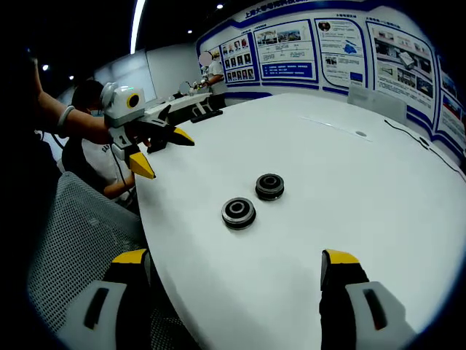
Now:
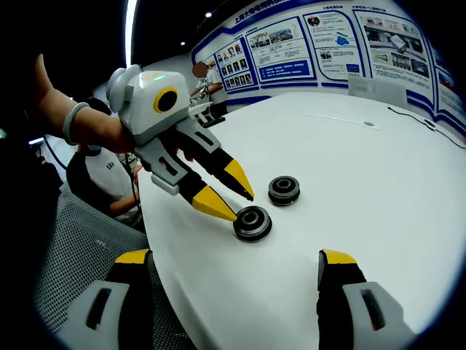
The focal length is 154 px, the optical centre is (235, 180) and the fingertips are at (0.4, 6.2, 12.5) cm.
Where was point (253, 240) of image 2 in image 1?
[237, 227]
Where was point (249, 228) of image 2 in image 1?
[235, 216]
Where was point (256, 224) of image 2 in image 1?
[242, 213]
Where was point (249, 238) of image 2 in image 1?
[234, 225]
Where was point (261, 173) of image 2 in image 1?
[250, 169]
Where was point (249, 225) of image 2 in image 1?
[235, 214]
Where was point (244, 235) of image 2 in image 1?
[230, 222]
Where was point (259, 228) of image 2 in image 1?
[244, 217]
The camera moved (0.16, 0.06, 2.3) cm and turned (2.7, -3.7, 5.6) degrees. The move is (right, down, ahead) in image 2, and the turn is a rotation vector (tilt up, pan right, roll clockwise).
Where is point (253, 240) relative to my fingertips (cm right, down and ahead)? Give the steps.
In image 1: (237, 227)
Lens distortion: small
Corrected for the turn = (237, 227) rotated by (-2.7, 3.7, -5.6) degrees = (252, 234)
Parallax in y = 234 - 240 = -6 px, too small to triangulate
Depth ≈ 15.6 cm
Right of the camera ≈ 1.8 cm
Down from the camera ≈ 6.4 cm
Offset = (right, down, depth) - fingertips = (1.8, 6.4, 15.6) - (0.4, 6.2, 12.5) = (1.4, 0.2, 3.1) cm
If I closed now, would that point be between the fingertips? no
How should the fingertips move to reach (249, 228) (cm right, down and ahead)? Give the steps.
In image 1: (235, 216)
Lens distortion: small
Corrected for the turn = (235, 216) rotated by (-2.7, 3.7, -5.6) degrees = (249, 223)
Parallax in y = 223 - 228 = -5 px, too small to triangulate
Depth ≈ 15.6 cm
Right of the camera ≈ 1.4 cm
Down from the camera ≈ 5.1 cm
Offset = (right, down, depth) - fingertips = (1.4, 5.1, 15.6) - (0.4, 6.2, 12.5) = (1.0, -1.1, 3.1) cm
If I closed now, would that point be between the fingertips? no
